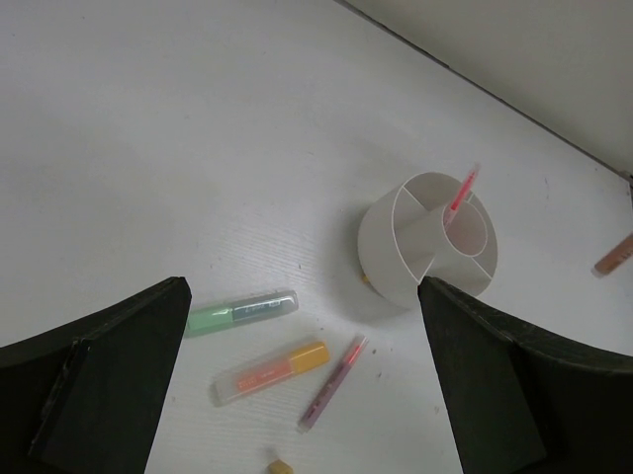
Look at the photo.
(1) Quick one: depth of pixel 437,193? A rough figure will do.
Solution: About 45 centimetres from the camera.
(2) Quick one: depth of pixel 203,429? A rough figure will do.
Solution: About 35 centimetres from the camera.
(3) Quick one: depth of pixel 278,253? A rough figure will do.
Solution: About 43 centimetres from the camera.
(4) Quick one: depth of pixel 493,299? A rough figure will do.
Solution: About 55 centimetres from the camera.
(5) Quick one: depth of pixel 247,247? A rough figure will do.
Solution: About 41 centimetres from the camera.
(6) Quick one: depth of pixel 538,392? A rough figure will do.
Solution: About 7 centimetres from the camera.
